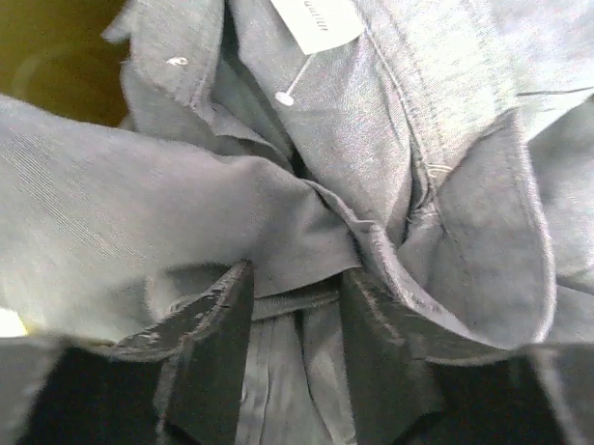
pixel (x=44, y=205) depth estimate: 4.8 inches
the grey shirt seen at (x=374, y=184) distance from lens: 5.3 inches
camera-to-pixel (x=457, y=18) distance: 4.8 inches
camera-to-pixel (x=510, y=280) distance: 4.7 inches
pixel (x=586, y=28) depth value: 5.2 inches
depth diff pixel (x=466, y=169) - pixel (x=361, y=399): 1.4 inches
camera range to pixel (x=481, y=136): 5.0 inches
